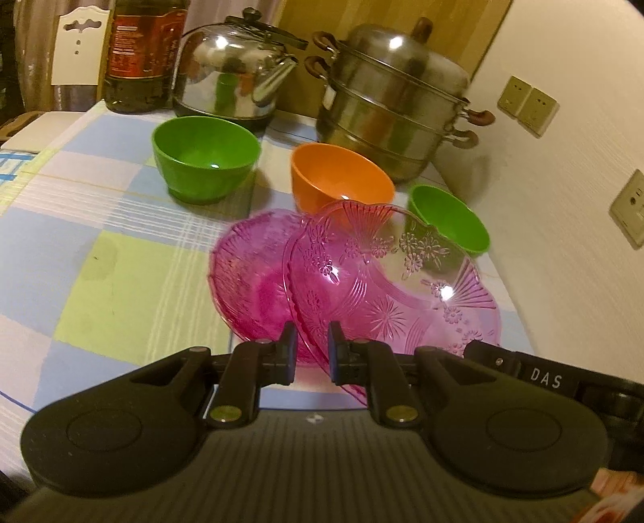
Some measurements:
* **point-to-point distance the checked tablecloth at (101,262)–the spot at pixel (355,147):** 44.5cm
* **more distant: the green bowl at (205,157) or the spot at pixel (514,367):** the green bowl at (205,157)
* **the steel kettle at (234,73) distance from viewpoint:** 45.2cm
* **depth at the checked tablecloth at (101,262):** 26.4cm
